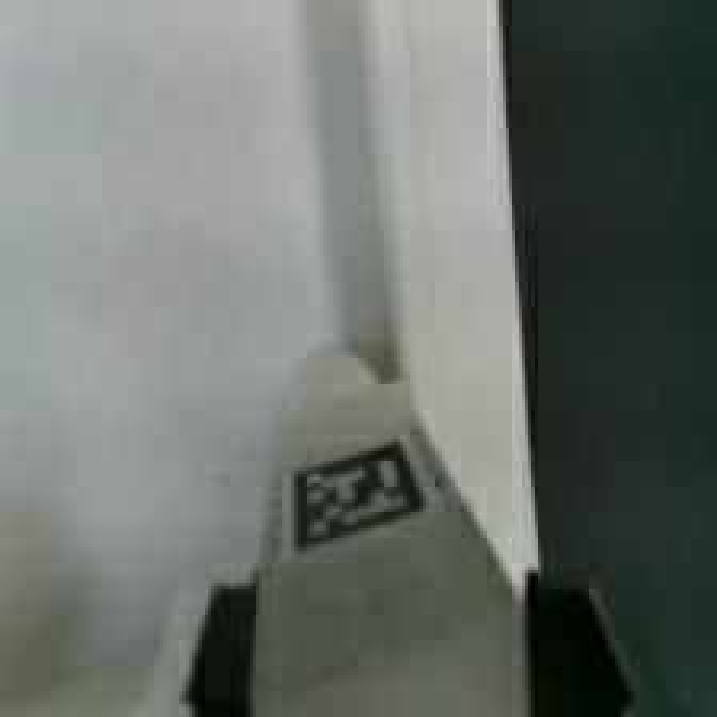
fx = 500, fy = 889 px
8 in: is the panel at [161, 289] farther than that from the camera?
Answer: No
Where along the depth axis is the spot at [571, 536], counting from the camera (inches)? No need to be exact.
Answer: Around 6 in
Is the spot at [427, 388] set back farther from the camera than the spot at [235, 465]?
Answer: No
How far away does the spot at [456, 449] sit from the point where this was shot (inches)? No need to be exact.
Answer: Around 5 in
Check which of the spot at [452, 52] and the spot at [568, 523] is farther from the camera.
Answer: The spot at [568, 523]
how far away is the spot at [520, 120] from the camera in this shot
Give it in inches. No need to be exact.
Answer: Around 6 in
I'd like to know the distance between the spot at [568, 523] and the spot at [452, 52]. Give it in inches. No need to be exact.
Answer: Around 4 in
